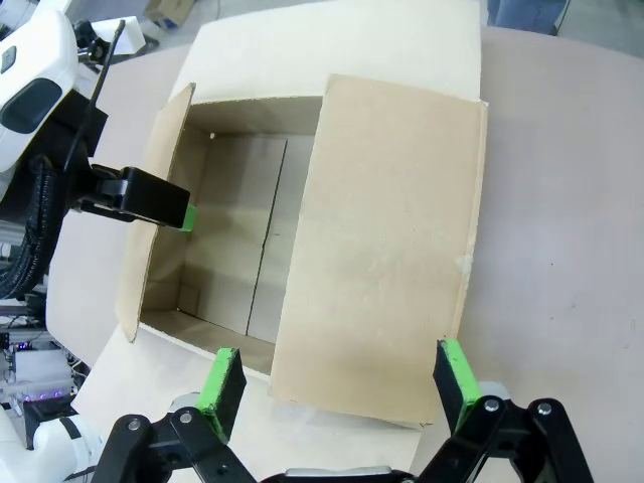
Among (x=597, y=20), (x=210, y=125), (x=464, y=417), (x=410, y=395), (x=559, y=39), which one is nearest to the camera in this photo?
(x=464, y=417)

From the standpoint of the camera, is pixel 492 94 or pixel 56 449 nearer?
pixel 492 94

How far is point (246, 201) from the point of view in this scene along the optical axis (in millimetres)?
440

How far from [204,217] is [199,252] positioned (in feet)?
0.150

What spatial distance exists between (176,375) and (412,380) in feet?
0.717

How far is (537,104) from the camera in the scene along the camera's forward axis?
0.317 meters

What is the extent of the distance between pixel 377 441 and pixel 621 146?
37.0cm

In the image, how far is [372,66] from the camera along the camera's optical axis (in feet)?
0.946

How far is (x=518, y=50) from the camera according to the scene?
0.327 meters

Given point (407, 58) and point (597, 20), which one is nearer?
point (407, 58)

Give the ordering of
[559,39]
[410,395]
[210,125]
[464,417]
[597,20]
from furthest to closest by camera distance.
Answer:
1. [597,20]
2. [210,125]
3. [559,39]
4. [410,395]
5. [464,417]

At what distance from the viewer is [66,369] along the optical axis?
1.741 meters

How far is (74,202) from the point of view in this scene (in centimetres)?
19.6

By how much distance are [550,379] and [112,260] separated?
0.635 meters

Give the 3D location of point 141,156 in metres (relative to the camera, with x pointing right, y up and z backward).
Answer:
(-0.297, 0.153, -0.534)

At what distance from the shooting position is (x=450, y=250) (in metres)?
0.240

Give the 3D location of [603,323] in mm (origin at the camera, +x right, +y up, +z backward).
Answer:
(273, -72, -275)

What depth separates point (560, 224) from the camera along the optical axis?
302 mm

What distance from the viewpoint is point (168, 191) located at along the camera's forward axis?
0.745 feet

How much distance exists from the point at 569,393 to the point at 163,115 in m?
0.501

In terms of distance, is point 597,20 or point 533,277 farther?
point 597,20

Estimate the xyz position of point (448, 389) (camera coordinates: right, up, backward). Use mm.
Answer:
(45, -50, -118)

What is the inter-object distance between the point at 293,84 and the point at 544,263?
0.962 feet
